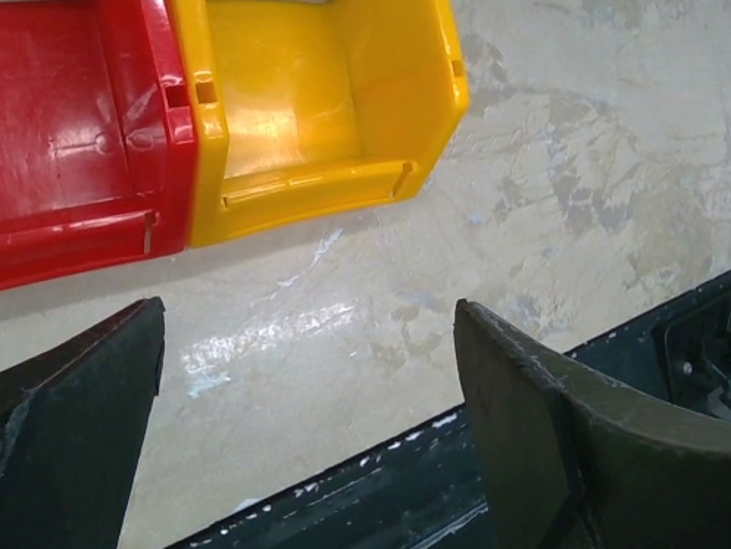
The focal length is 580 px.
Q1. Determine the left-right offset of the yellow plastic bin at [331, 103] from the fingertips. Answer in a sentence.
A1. Lining my fingers up with the yellow plastic bin at [331, 103] takes a sideways move of 0.005 m right.

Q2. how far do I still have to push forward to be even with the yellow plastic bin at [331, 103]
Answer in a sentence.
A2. Along the gripper's pointing direction, the yellow plastic bin at [331, 103] lies ahead of the fingertips by 0.164 m.

